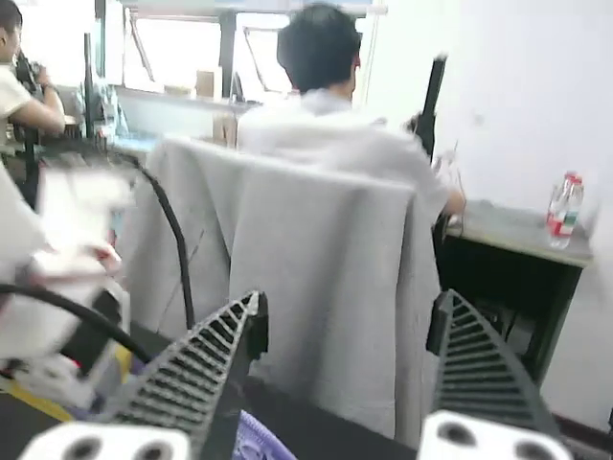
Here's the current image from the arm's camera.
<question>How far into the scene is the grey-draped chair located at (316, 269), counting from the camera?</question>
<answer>About 58.1 cm.</answer>
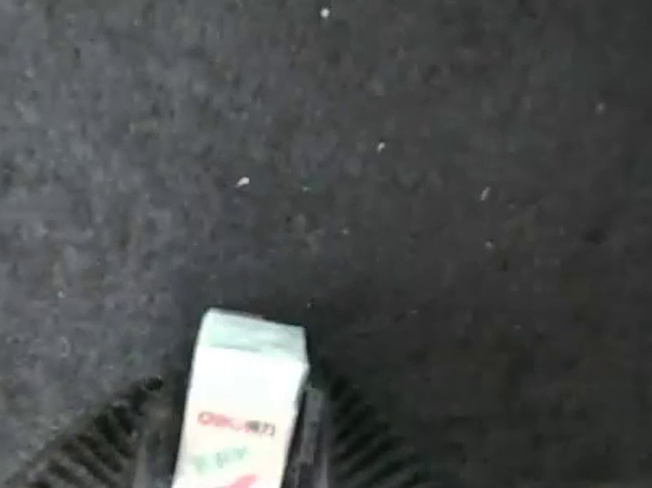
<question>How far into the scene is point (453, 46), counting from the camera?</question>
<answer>About 12.6 cm.</answer>
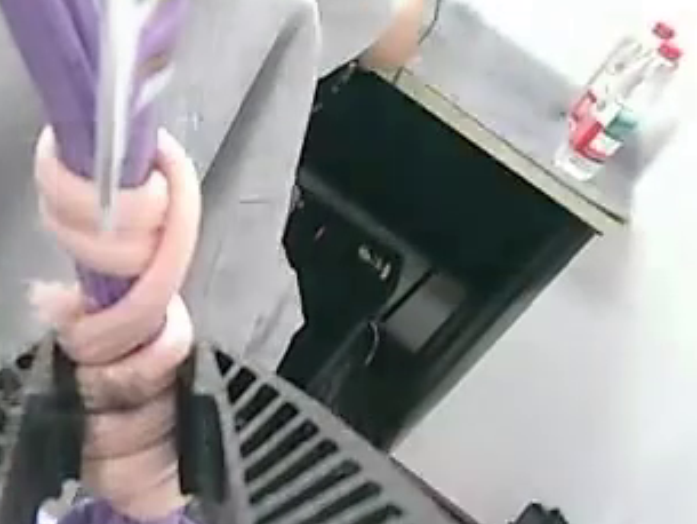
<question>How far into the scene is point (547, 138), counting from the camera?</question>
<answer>About 149.8 cm.</answer>
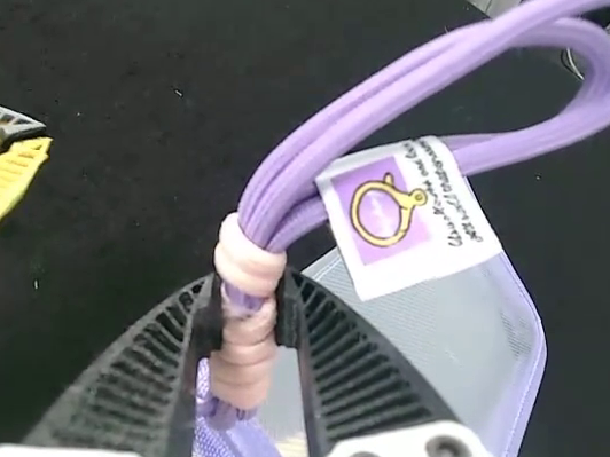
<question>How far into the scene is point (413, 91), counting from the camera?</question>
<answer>About 10.4 cm.</answer>
